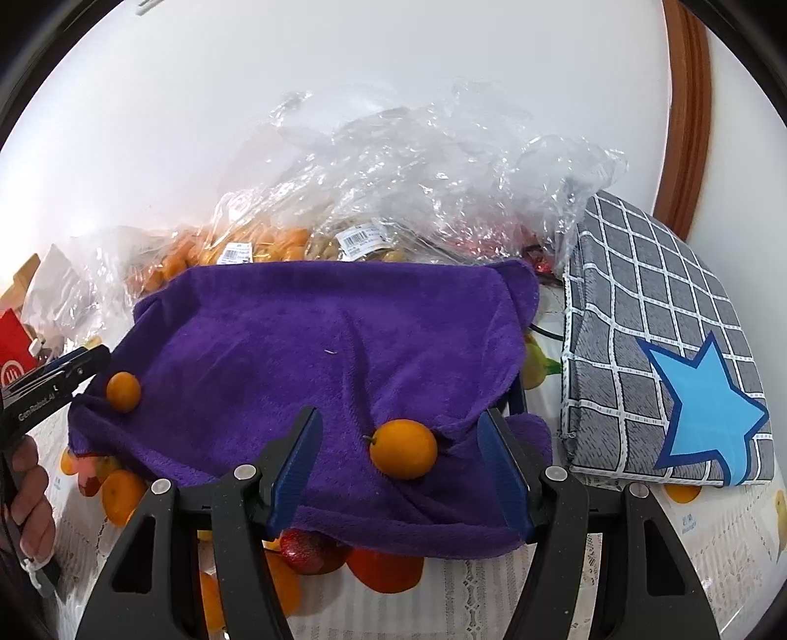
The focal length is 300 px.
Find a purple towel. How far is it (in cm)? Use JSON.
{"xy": [227, 352], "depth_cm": 22.7}
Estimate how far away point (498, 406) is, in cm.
15.9
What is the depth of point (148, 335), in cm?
22.4
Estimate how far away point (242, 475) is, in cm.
6.9
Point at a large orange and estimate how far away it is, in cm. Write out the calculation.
Pixel: (403, 447)
Edge pixels: (369, 449), (437, 449)
Span in the image = 437 − 369 = 68 px
Real span ≈ 3.4 cm
Depth = focal length × real span / span in the image = 300 × 3.4 / 68 = 15.0 cm
